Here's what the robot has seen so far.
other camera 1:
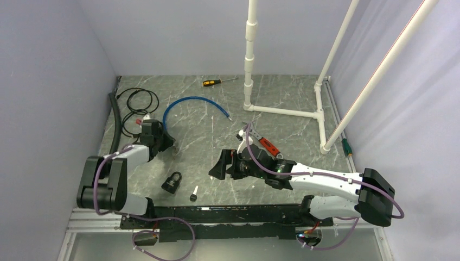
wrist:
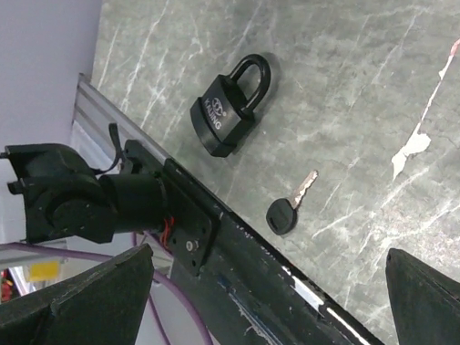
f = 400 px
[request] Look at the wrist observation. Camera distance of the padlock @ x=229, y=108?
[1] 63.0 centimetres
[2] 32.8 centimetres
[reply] [2]
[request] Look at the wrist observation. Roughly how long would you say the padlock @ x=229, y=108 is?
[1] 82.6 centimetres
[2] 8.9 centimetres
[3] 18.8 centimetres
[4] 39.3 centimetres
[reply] [2]
